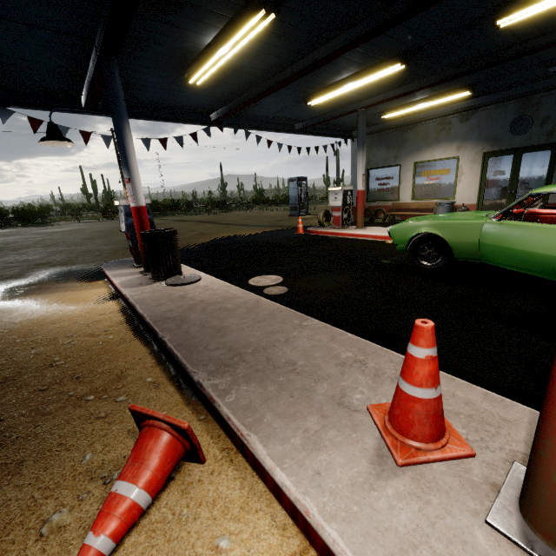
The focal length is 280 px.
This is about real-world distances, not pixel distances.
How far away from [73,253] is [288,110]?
9012mm

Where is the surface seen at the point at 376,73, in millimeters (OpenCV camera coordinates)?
(2286, -4743, 6445)

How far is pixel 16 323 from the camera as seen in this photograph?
13.4 feet

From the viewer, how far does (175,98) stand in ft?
24.9

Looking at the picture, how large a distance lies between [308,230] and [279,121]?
431 centimetres

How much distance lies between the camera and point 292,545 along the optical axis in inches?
50.9

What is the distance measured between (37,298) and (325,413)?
5.94 meters

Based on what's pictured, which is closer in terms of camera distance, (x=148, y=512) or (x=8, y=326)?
(x=148, y=512)

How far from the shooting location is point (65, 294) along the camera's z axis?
17.7ft

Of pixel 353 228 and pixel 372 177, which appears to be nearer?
pixel 353 228

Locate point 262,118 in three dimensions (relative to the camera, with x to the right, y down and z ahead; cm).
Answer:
(-55, -581, 1012)

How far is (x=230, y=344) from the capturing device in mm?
2764

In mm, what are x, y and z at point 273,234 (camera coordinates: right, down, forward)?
(-207, -1905, 12070)

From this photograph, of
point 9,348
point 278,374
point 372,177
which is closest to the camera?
point 278,374

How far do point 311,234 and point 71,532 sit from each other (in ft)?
34.6

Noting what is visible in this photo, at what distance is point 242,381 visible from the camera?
7.18ft

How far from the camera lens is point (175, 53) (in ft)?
17.4

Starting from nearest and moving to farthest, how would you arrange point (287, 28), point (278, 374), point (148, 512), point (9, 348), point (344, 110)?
point (148, 512) → point (278, 374) → point (9, 348) → point (287, 28) → point (344, 110)

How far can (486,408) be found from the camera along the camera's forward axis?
1763mm

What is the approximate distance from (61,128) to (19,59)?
2.03 meters

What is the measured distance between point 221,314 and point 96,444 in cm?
184

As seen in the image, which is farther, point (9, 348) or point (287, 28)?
point (287, 28)

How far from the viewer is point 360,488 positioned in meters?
1.34
